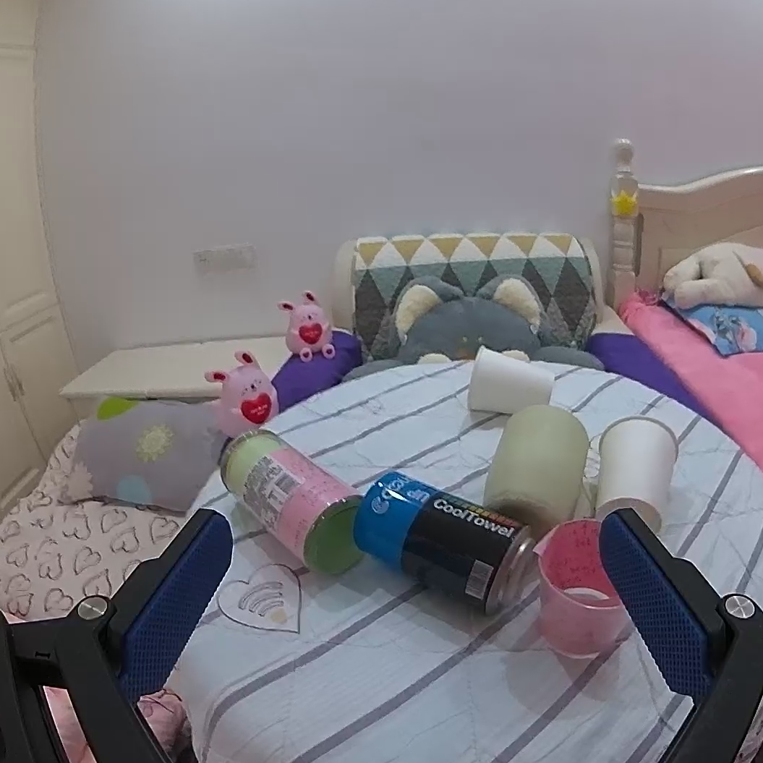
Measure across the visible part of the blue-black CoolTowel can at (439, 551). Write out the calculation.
Real size ≈ 6.0 cm
Edge pixels: (425, 584), (462, 498)
Size in the image = √((462 - 425)² + (584 - 498)²) = 94 px
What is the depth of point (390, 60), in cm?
105.3
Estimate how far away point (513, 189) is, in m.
1.20
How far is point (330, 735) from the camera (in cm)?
18.6
